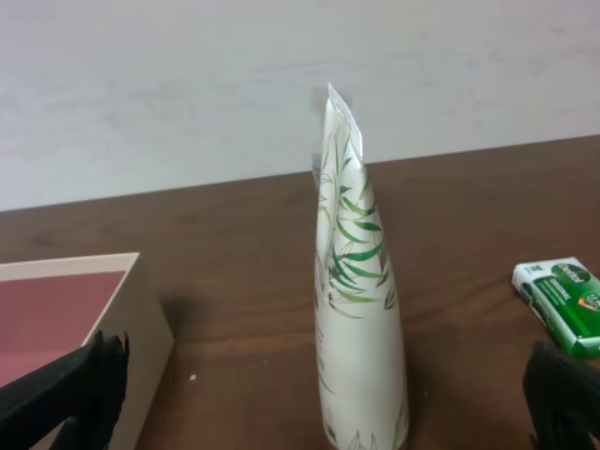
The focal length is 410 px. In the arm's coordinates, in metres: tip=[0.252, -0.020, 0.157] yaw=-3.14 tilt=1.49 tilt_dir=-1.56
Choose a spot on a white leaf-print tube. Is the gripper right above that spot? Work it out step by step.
White leaf-print tube: at (353, 275)
Going straight down, the gripper lands: below the picture
Gap right in the picture ≈ 0.008 m
Gap up in the picture ≈ 0.068 m
Picture right, in the arm's axes = (cos(yaw), sin(yaw)) = (cos(-3.14), sin(-3.14)) = (-1.000, -0.002)
Picture up, in the arm's axes = (-sin(yaw), cos(yaw)) = (0.002, -1.000)
Move = gap right × picture right + gap up × picture up = 0.008 × (-1.000, -0.002) + 0.068 × (0.002, -1.000) = (-0.008, -0.068) m
Goal = tip + move = (0.252, -0.020) + (-0.008, -0.068) = (0.244, -0.088) m
Distance to move = √((-0.008)² + (-0.068)²) = 0.068 m
Lined up (within 0.02 m)? 0.068 ≥ 0.02, so no
